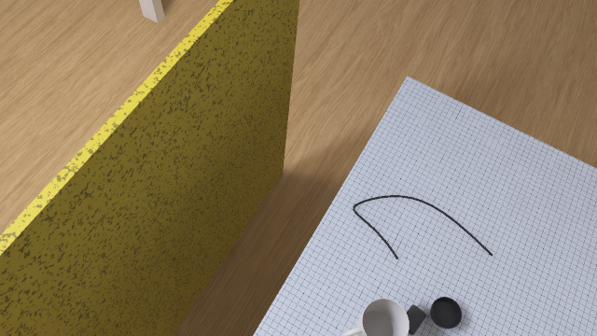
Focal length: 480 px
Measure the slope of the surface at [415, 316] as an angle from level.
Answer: 0°
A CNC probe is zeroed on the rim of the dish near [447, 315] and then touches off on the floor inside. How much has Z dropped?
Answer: 1.8 centimeters
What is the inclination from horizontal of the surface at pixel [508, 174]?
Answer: 0°
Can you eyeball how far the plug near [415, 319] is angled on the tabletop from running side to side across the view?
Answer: 50°
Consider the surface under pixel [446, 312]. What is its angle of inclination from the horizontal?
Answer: 0°
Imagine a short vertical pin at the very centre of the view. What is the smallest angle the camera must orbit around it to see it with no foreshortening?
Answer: 63°
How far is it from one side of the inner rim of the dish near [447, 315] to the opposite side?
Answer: 5.6 centimeters
